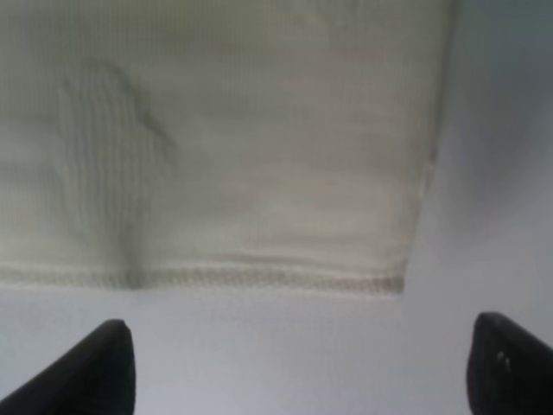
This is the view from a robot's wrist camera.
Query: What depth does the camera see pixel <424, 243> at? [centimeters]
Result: I'd estimate 14.4 centimeters.
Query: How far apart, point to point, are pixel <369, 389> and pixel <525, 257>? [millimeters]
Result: It's about 60 millimeters.
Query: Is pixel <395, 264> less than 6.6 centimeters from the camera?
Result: no
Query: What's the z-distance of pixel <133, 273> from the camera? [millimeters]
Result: 147 millimeters or so.
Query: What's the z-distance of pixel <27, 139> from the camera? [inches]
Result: Around 5.3 inches.
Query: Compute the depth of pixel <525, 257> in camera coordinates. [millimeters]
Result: It's 146 millimeters away.
